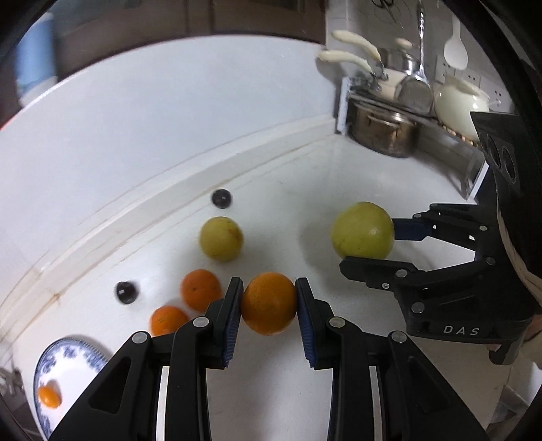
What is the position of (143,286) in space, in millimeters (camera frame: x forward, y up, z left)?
(209, -67, 149)

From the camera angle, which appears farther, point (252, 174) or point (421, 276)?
point (252, 174)

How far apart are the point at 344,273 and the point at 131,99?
295 millimetres

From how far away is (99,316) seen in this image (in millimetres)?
175

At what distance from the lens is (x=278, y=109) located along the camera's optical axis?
0.357 m

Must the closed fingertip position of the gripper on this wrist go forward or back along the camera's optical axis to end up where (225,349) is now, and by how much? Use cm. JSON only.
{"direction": "back", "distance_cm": 6.2}

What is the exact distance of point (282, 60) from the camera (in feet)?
0.939

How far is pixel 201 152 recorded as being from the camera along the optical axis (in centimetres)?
29.8

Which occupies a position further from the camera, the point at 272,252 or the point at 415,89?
the point at 415,89

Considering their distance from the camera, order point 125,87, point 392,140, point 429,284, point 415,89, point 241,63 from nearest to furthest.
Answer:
1. point 429,284
2. point 125,87
3. point 241,63
4. point 415,89
5. point 392,140

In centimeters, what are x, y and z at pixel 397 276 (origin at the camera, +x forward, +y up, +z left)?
(10.4, -2.7, -7.6)

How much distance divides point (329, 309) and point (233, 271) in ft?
0.508

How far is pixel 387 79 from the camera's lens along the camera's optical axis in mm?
328

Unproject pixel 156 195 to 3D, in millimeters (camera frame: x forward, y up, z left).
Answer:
(265, 49, 161)

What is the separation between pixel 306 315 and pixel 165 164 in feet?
0.909

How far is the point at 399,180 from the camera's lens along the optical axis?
0.358 meters

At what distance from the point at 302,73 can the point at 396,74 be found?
0.224 metres

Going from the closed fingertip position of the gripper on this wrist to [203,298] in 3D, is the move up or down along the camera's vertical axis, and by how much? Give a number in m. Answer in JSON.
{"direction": "down", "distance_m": 0.026}

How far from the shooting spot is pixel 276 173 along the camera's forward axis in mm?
365

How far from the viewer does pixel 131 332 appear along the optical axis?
0.553 ft

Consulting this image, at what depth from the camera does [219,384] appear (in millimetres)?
142

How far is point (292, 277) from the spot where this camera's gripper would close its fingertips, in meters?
0.094

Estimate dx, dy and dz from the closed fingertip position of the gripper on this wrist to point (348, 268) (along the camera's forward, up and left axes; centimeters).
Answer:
(1.0, 0.7, -5.7)

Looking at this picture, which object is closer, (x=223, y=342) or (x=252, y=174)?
(x=223, y=342)

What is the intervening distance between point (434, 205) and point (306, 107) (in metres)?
0.370

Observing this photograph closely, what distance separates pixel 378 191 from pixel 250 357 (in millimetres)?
326

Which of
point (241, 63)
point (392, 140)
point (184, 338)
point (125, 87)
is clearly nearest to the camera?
point (184, 338)
